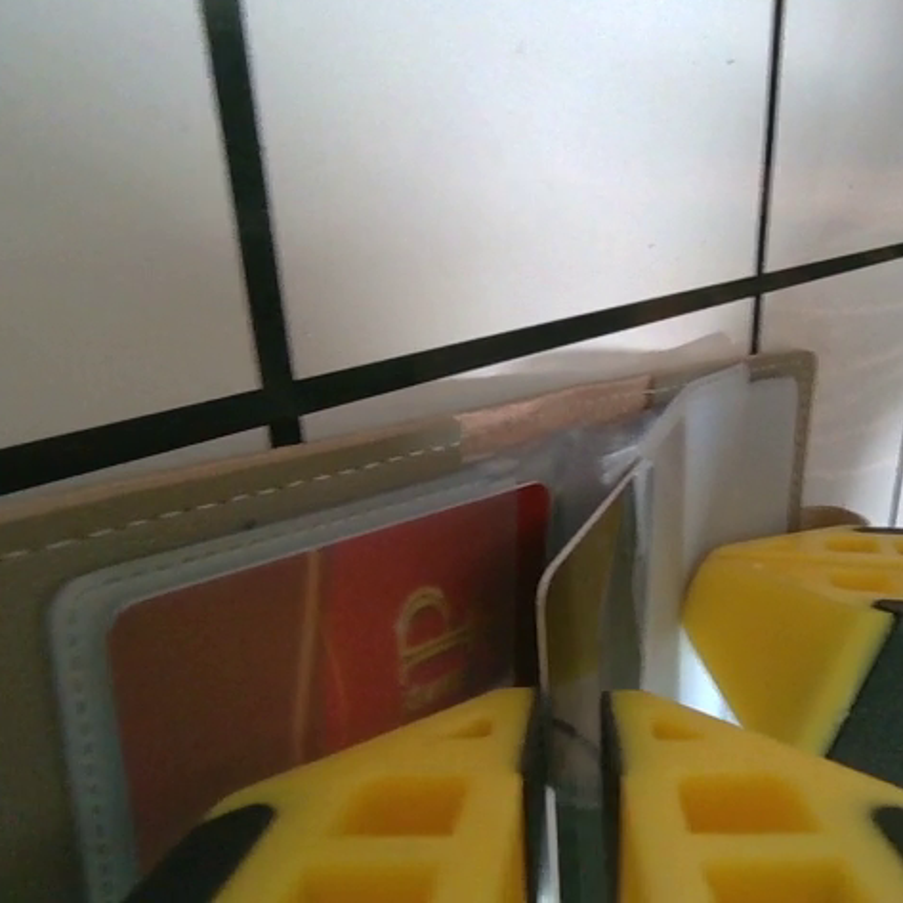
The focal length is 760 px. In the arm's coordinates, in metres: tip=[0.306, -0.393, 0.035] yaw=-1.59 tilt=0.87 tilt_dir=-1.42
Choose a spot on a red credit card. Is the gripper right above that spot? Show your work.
Red credit card: at (319, 636)
Going straight down, the gripper lands at: (498, 681)
Error right in the image: about -0.024 m
Error up in the image: about 0.019 m
Image right, in the arm's axes = (cos(yaw), sin(yaw)) = (cos(-1.59), sin(-1.59)) = (-0.019, -1.000)
Image up, in the arm's axes = (-sin(yaw), cos(yaw)) = (1.000, -0.019)
Move = error right * image right + error up * image up = -0.024 * (-0.019, -1.000) + 0.019 * (1.000, -0.019) = (0.019, 0.024) m
Target = tip + move = (0.306, -0.393) + (0.019, 0.024) = (0.325, -0.369) m
Length of the move = sqrt(0.019^2 + 0.024^2) = 0.031 m
Lined up (within 0.02 m)? 0.031 >= 0.02, so no
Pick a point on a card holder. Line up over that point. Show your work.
Card holder: at (243, 493)
Going straight down, the gripper lands at: (498, 681)
Error right in the image: about -0.028 m
Error up in the image: about 0.034 m
Image right, in the arm's axes = (cos(yaw), sin(yaw)) = (cos(-1.59), sin(-1.59)) = (-0.019, -1.000)
Image up, in the arm's axes = (-sin(yaw), cos(yaw)) = (1.000, -0.019)
Move = error right * image right + error up * image up = -0.028 * (-0.019, -1.000) + 0.034 * (1.000, -0.019) = (0.035, 0.027) m
Target = tip + move = (0.306, -0.393) + (0.035, 0.027) = (0.341, -0.366) m
Length of the move = sqrt(0.035^2 + 0.027^2) = 0.044 m
Lined up before the move (within 0.02 m)? 0.044 >= 0.02, so no
